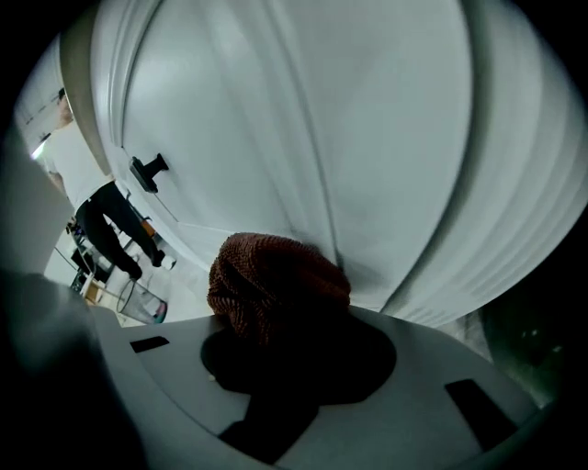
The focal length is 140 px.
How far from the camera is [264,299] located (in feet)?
0.244

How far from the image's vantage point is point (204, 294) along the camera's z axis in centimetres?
68.4

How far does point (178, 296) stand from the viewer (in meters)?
0.708

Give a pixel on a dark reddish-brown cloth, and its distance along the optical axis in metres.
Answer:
[277, 276], 0.079 metres

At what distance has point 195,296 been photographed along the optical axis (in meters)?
0.687

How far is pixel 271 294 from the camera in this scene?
2.93 inches

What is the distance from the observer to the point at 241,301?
7.5 cm

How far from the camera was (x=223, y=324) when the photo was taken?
67 mm

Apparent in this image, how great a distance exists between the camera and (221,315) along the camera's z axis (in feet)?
0.238

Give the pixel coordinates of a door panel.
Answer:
[367, 139]
